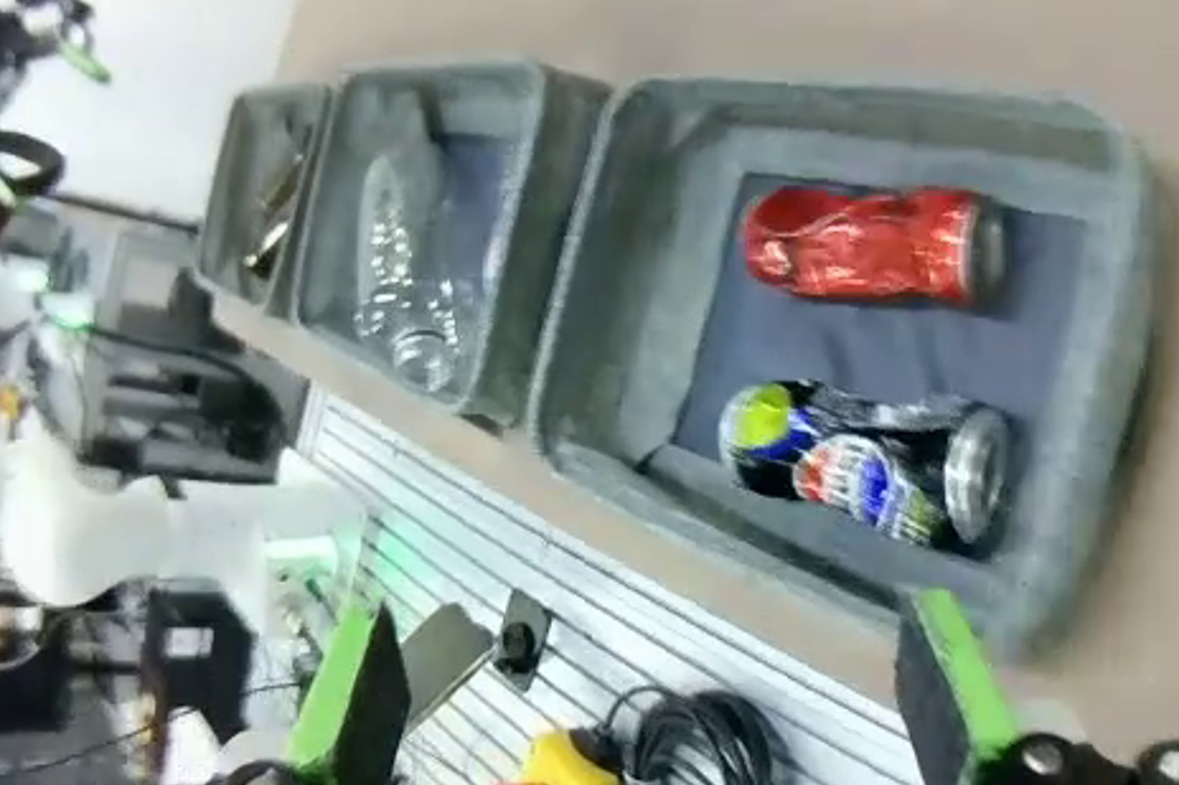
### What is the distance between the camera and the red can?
The depth is 42.9 centimetres.

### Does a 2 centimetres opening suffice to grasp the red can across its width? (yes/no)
No

